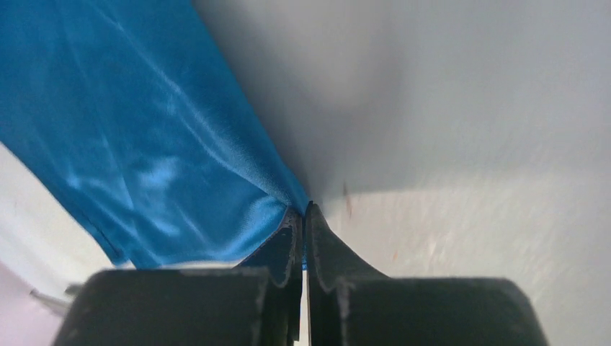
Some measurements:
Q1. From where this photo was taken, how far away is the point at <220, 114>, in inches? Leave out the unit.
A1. 5.3

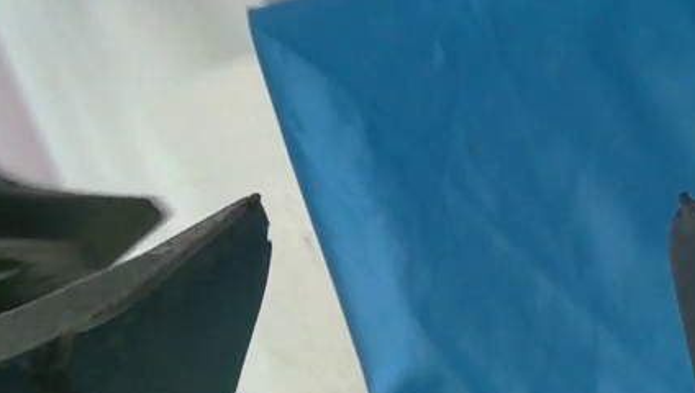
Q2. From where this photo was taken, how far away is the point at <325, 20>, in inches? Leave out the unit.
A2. 12.8

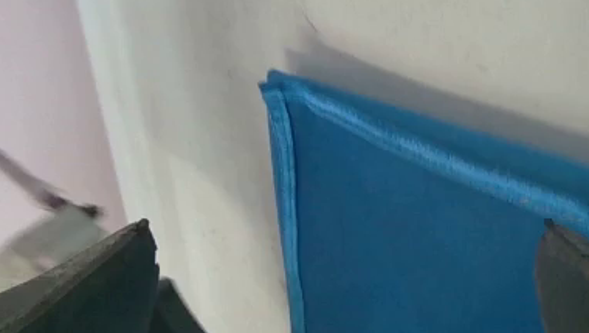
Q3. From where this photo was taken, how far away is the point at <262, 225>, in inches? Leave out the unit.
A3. 15.7

